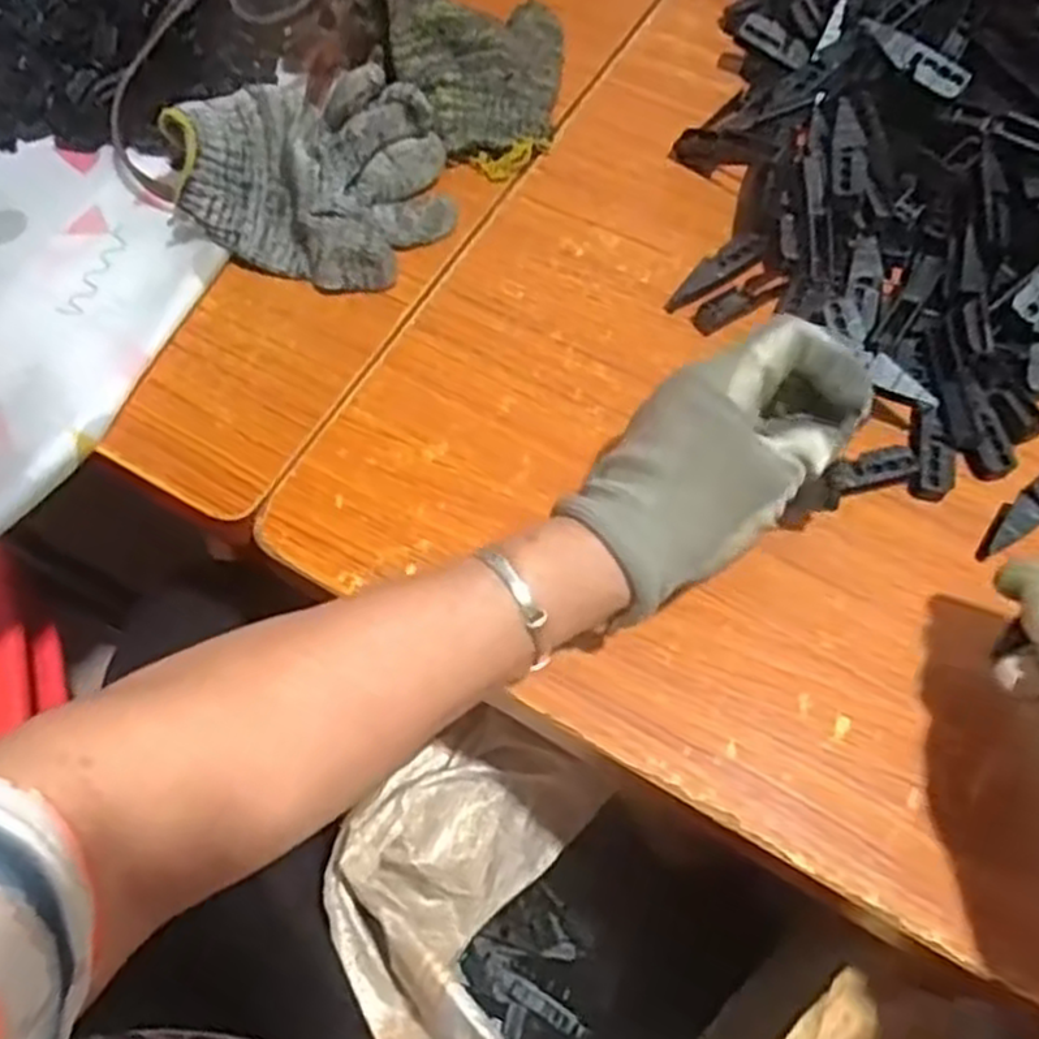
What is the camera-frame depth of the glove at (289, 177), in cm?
51.2
